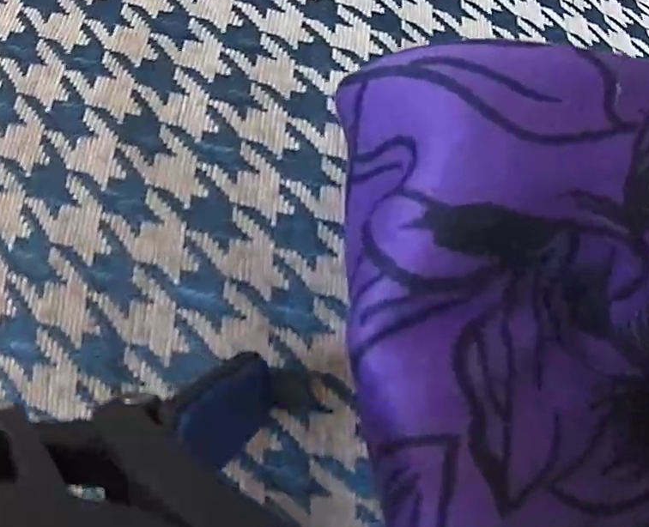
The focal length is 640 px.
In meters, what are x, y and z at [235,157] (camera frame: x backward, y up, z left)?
(-0.190, 0.031, 0.027)

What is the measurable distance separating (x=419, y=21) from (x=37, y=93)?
0.463 feet

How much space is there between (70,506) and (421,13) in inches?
8.43

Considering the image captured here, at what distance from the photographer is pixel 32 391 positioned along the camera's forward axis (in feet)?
0.504

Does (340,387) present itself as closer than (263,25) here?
Yes

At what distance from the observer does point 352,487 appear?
0.163 m

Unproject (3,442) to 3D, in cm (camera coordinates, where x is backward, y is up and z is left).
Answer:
(-9.0, -2.9, 5.3)

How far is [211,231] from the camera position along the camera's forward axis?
0.590 ft

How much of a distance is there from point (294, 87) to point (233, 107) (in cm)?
2.2

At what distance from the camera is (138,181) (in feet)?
0.589

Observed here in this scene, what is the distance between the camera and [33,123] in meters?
0.179

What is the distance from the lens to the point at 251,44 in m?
0.207

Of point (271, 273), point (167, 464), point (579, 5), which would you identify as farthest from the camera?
point (579, 5)

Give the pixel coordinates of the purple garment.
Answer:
[633, 254]

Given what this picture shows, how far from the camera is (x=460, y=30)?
0.233 meters

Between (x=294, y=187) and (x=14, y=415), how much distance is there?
11.5 cm

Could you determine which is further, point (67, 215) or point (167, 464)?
point (67, 215)

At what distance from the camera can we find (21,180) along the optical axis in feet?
0.564
